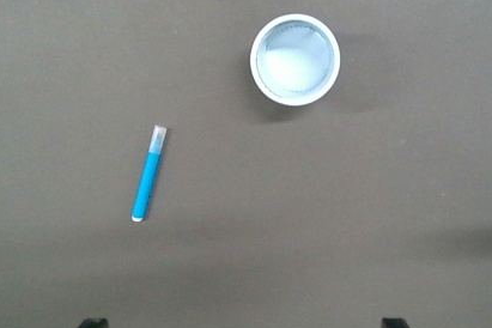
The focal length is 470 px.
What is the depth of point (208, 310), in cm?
65.2
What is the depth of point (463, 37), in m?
0.543
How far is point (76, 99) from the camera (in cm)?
59.6
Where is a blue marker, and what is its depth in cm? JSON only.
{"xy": [158, 137], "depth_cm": 59.5}
